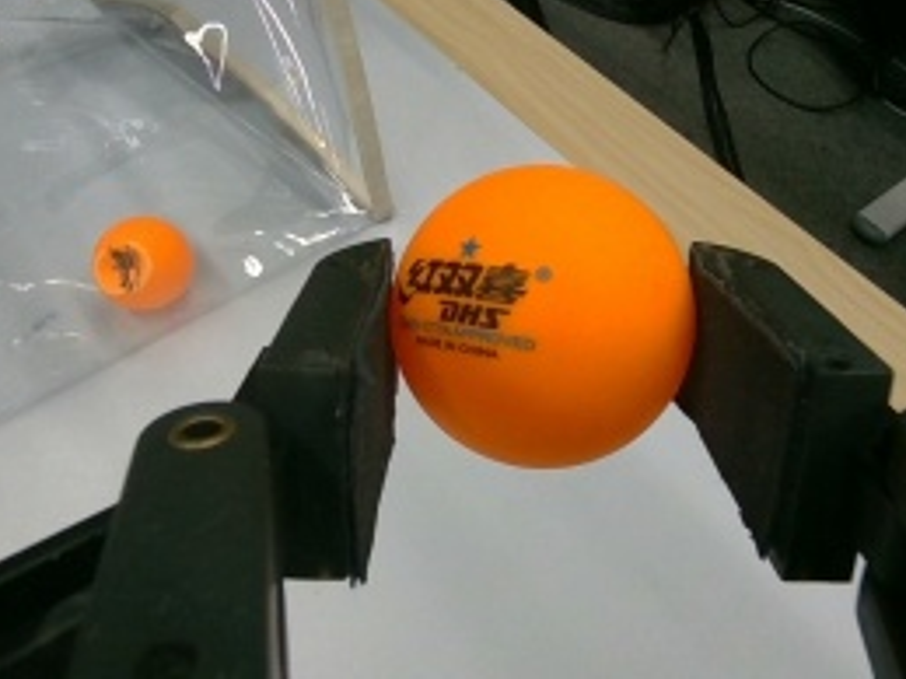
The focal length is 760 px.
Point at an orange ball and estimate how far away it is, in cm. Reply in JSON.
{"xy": [543, 302], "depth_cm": 8.3}
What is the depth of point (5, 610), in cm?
6.0
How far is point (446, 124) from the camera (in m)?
0.432
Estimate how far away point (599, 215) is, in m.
0.090
